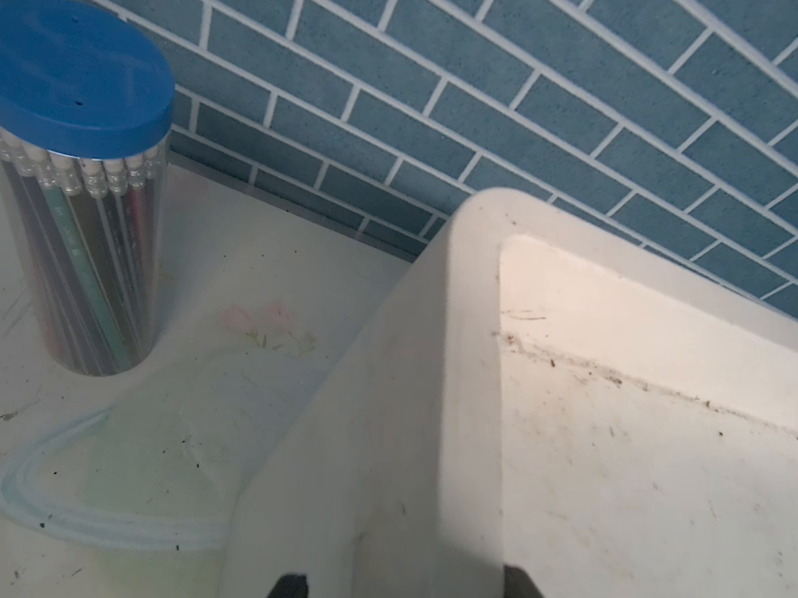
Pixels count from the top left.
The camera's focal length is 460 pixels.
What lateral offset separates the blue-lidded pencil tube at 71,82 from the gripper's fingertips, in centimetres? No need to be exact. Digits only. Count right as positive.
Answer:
-12
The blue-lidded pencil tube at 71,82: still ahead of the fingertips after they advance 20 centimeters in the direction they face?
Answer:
No
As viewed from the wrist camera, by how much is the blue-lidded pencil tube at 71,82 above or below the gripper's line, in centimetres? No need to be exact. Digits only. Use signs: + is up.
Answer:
+8
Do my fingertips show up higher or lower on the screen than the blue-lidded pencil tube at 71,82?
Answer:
Lower
